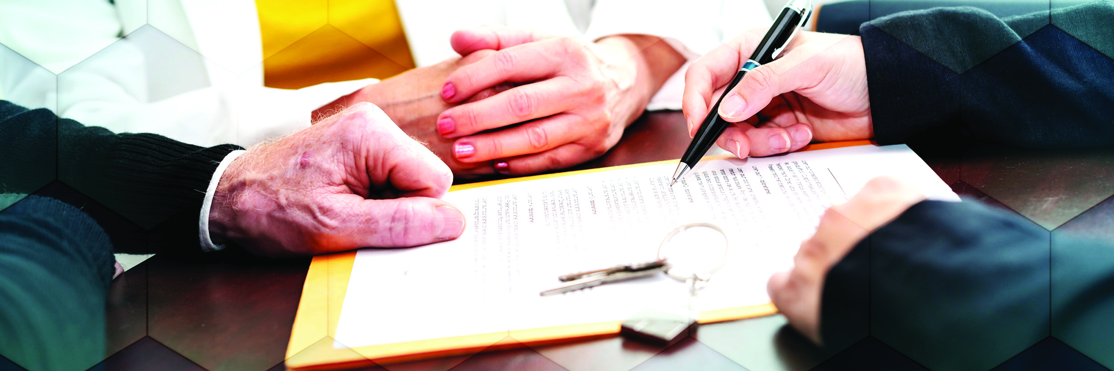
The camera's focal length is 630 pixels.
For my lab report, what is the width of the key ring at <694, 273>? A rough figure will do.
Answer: 3 cm
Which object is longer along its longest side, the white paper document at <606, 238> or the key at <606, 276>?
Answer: the white paper document
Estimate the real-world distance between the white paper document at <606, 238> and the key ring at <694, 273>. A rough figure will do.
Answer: 5 cm
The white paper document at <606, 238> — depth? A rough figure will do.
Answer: 29 cm
